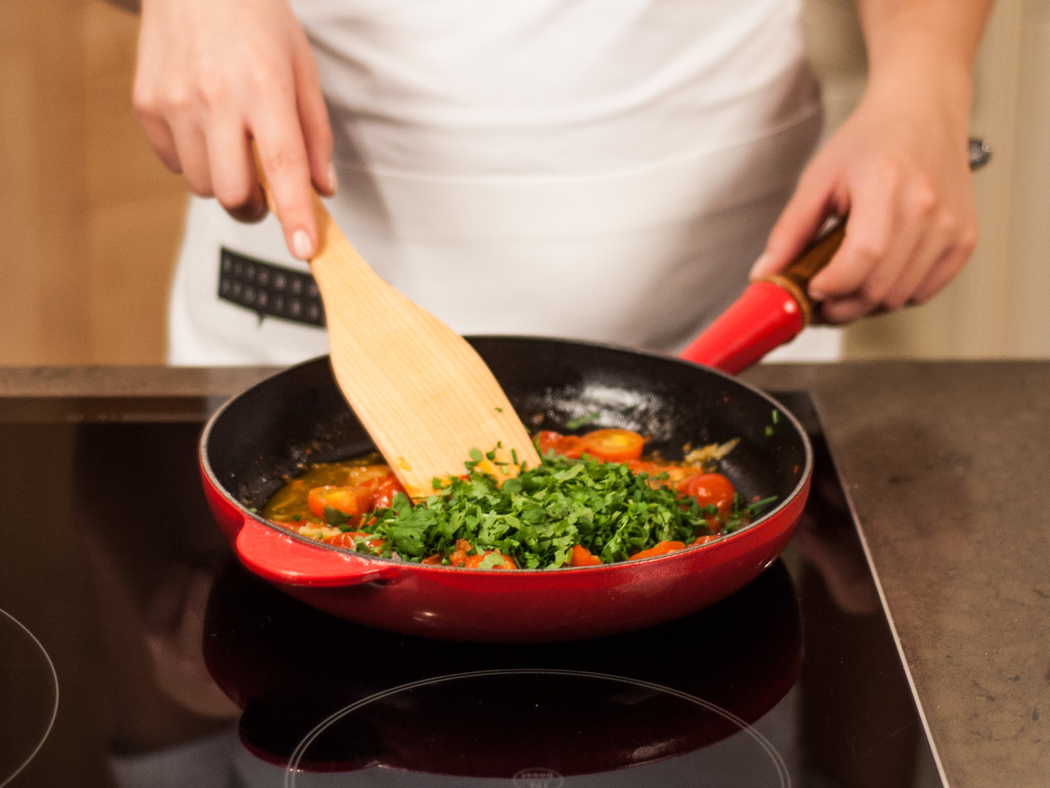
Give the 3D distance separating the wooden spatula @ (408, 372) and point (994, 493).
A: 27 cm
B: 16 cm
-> A
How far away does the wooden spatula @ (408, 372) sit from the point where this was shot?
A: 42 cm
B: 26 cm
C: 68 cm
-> C
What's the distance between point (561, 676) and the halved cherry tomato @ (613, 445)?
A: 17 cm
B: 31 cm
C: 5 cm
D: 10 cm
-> A
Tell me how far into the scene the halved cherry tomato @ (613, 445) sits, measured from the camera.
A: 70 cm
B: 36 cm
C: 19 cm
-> A
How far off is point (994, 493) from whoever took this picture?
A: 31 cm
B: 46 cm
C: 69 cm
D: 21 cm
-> C
